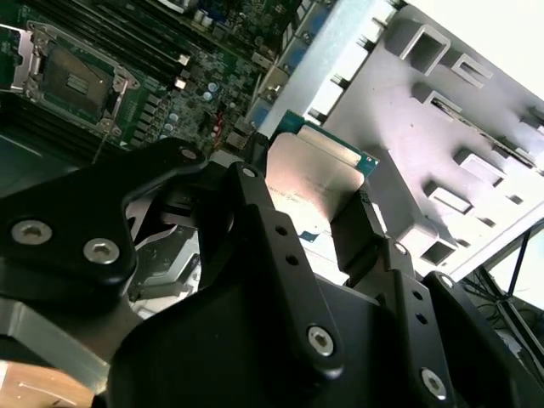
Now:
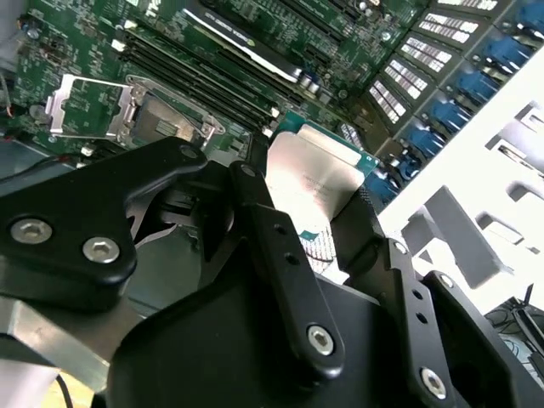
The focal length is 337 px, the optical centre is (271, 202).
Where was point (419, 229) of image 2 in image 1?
hidden
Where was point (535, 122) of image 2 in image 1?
[470, 72]
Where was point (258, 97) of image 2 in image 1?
[168, 44]
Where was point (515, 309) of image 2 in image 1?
[499, 301]
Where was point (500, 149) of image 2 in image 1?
[433, 102]
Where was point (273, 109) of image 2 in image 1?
[181, 56]
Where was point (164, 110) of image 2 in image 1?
[71, 60]
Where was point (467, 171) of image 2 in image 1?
[405, 130]
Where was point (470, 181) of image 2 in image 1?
[410, 142]
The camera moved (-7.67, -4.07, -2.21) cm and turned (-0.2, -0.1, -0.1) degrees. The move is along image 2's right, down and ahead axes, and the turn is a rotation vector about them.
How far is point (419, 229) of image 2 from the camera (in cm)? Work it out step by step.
Same point in image 1: hidden, so can't triangulate
Depth by eye: about 39.7 cm
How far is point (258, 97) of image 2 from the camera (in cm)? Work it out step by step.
Same point in image 1: (168, 44)
Lens distortion: small
With the camera's turn undone = (168, 44) rotated by (0.2, 0.1, 0.1) degrees = (169, 42)
Shift in x = 169 - 258 = -89 px
Pixels from centre = 169 - 271 = -102 px
Depth = (focal length * move right - pixels from centre * move ahead) / shift = (337 * (-7.67) - (-102) * (-2.21)) / (-89) = (-2584.79 - 225.42) / (-89) = -2810.21 / (-89) = 31.6 cm
